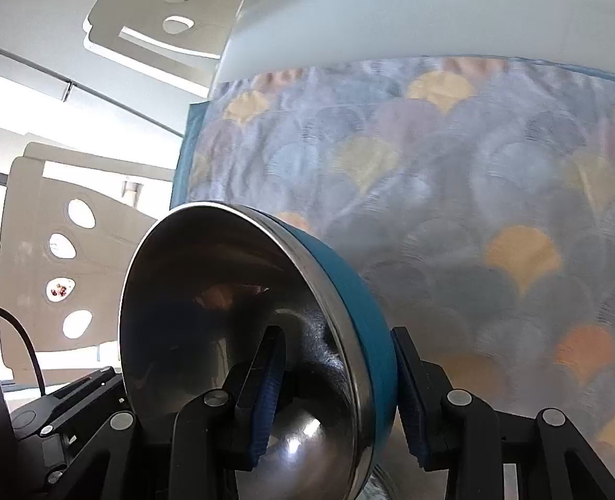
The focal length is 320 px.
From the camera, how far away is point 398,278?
23.6 cm

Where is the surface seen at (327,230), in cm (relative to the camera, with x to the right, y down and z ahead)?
(1.6, -1.6, 26.2)

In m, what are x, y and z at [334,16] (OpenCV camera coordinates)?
(0.025, -0.248, 0.279)

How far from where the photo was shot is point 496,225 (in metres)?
0.208

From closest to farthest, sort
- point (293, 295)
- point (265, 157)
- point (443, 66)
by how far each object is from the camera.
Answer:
1. point (293, 295)
2. point (443, 66)
3. point (265, 157)

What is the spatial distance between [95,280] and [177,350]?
371mm

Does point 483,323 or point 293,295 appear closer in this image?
point 293,295

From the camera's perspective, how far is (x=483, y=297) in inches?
8.23

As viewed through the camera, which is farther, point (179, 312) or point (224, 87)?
point (224, 87)

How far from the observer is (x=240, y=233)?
130mm

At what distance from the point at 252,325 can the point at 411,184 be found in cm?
15.9

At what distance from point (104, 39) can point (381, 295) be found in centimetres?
45.7

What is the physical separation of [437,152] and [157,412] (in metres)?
0.250

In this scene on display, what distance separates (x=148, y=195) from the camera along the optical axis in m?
0.477

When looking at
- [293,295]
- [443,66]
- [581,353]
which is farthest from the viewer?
[443,66]

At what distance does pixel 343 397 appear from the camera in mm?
131

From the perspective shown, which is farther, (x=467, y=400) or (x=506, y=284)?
(x=506, y=284)

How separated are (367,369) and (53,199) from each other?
504 millimetres

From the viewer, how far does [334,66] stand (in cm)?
27.2

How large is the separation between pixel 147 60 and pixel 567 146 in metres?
0.486

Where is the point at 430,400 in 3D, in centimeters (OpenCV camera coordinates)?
(3.4, 4.2, 8.0)

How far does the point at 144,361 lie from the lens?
0.456ft

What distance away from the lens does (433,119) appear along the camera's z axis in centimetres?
23.1
